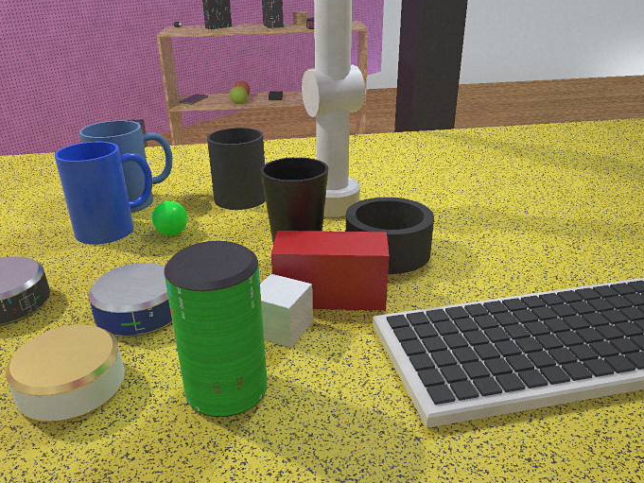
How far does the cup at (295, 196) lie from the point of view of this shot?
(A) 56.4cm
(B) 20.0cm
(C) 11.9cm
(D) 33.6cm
A
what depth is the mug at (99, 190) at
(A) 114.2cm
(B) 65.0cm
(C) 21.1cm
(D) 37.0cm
B
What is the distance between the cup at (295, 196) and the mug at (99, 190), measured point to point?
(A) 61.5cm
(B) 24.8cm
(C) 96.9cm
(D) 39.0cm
B
